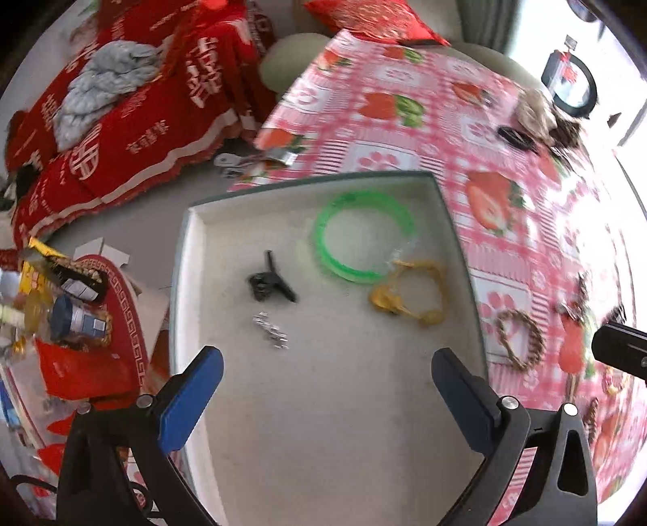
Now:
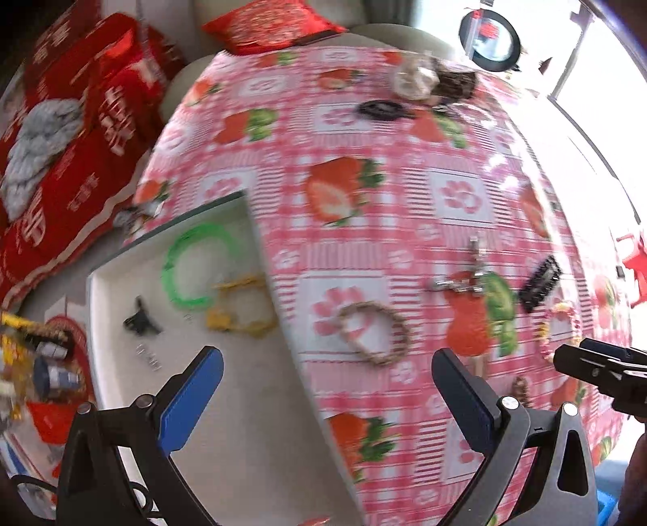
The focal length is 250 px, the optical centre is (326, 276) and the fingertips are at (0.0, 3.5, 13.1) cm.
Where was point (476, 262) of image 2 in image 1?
[581, 296]
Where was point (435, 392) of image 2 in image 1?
[545, 400]
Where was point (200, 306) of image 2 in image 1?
[365, 280]
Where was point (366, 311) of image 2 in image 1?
[514, 319]
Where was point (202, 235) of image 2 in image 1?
[366, 203]
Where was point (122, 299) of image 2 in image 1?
[228, 249]
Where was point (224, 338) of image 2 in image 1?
[389, 321]
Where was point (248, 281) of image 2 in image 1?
[429, 266]
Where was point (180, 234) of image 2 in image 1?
[338, 194]
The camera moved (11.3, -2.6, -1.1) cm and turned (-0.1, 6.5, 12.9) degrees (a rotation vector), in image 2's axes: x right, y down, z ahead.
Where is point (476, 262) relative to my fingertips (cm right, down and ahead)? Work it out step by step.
Same point in image 1: (581, 296)
Lens distortion: too large to triangulate
Estimated depth ≈ 20.3 cm
Right of the camera ≈ 14.0 cm
Down from the camera ≈ -1.3 cm
Offset = (right, down, depth) − fingertips = (14.0, -1.3, 20.3) − (0.0, 3.5, 13.1) = (14.0, -4.8, 7.2) cm
Between the fingers? no
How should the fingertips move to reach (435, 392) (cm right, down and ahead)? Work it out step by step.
Same point in image 1: (545, 400)
Lens distortion: too large to triangulate
Estimated depth ≈ 17.1 cm
Right of the camera ≈ 8.7 cm
Down from the camera ≈ 9.2 cm
Offset = (right, down, depth) − fingertips = (8.7, 9.2, 17.1) − (0.0, 3.5, 13.1) = (8.7, 5.7, 4.0) cm
Between the fingers? no
